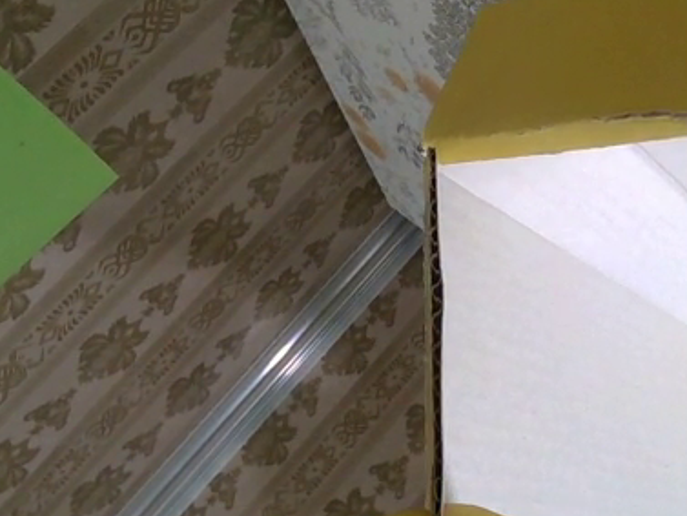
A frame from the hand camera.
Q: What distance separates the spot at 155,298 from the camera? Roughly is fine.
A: 65 cm
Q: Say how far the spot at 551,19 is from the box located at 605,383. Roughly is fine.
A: 8 cm
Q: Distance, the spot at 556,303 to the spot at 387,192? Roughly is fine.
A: 63 cm
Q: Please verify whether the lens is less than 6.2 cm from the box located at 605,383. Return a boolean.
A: false
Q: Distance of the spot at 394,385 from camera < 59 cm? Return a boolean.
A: false
